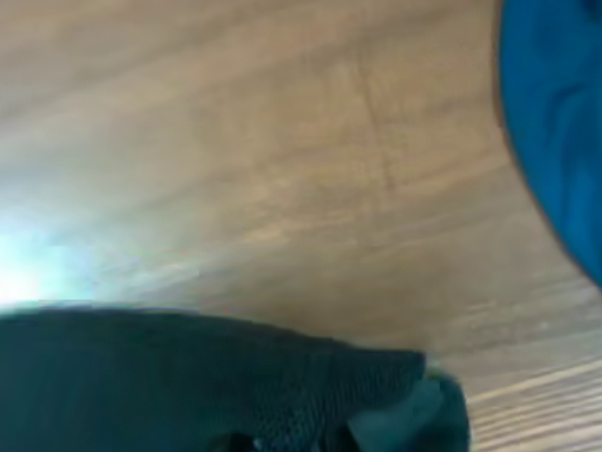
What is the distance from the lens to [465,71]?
1.097 ft

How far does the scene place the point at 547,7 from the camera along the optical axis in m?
0.315

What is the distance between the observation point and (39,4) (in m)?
0.401

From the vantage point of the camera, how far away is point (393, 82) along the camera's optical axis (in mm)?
342

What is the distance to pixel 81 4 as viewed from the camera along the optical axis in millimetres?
394

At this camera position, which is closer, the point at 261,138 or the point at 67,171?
the point at 261,138

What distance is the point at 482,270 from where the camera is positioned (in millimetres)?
317

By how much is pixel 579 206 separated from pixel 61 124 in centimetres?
34.2

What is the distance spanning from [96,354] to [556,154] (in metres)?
0.300

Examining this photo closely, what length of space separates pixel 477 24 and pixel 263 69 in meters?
0.139

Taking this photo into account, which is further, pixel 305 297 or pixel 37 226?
pixel 37 226

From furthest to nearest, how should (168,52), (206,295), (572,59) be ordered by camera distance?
(168,52) > (206,295) > (572,59)

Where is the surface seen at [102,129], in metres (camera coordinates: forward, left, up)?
(0.377, 0.138, 0.067)

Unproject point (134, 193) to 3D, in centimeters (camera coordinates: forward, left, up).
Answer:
(36.6, 11.2, 2.2)

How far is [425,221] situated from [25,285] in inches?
10.72

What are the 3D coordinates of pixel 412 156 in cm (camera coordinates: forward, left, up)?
(33.4, -6.8, 4.3)

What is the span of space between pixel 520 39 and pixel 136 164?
25.7cm

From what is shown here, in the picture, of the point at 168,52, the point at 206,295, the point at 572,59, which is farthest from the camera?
the point at 168,52

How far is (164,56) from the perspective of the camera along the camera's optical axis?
375mm

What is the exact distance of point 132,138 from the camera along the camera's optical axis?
37.1 centimetres

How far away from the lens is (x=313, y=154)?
13.61 inches

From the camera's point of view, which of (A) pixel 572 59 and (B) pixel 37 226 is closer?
(A) pixel 572 59

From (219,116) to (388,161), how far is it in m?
0.116
